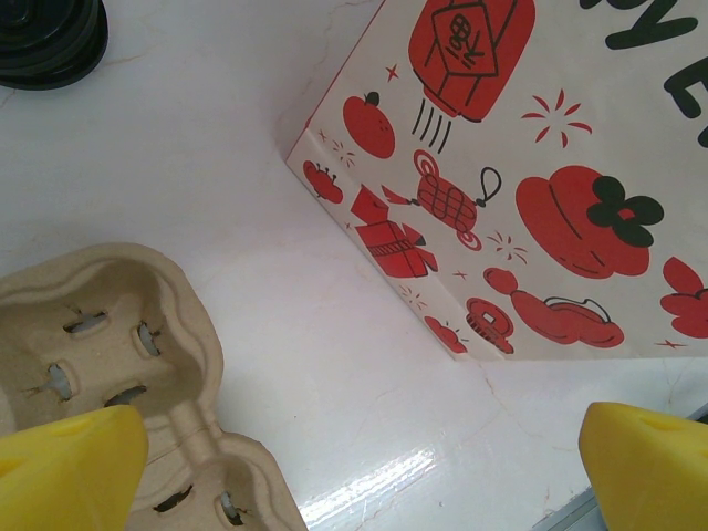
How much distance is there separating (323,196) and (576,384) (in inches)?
11.48

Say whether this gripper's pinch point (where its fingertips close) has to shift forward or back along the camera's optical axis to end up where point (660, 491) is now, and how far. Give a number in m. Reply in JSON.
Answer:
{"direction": "back", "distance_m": 0.023}

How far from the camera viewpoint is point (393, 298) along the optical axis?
0.340m

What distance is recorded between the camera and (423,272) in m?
0.291

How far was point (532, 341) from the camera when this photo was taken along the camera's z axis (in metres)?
0.252

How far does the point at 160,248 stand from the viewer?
0.910 feet

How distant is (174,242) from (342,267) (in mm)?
118

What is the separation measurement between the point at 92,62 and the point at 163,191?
8.6 cm

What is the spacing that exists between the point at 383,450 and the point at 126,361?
0.181 meters

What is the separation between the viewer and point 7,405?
0.188m

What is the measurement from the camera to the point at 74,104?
0.274 m

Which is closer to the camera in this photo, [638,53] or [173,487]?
[638,53]

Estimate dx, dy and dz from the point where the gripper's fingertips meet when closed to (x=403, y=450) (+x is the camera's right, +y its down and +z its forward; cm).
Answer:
(3.4, 10.1, 22.3)

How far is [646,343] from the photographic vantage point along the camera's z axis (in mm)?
188

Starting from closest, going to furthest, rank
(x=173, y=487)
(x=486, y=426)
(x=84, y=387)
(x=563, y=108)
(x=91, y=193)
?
(x=563, y=108) < (x=173, y=487) < (x=84, y=387) < (x=91, y=193) < (x=486, y=426)

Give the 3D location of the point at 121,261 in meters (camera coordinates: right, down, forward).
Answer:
(-0.116, -0.002, 0.214)

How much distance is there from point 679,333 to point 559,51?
0.120 m

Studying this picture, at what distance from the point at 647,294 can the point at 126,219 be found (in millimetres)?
282

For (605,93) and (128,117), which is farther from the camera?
(128,117)

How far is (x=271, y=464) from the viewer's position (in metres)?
0.222

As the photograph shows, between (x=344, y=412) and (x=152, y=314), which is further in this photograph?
(x=344, y=412)

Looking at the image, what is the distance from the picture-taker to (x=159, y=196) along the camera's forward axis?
28.4 centimetres

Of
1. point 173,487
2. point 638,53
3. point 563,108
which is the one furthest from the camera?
point 173,487

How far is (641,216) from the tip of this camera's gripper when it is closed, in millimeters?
128

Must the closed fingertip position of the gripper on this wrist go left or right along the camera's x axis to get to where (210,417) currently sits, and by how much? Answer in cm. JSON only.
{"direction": "left", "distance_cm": 7.4}

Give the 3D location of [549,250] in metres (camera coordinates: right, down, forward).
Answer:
(0.088, -0.006, 0.195)

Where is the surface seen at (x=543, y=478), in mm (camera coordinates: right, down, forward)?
(159, 180, 362)
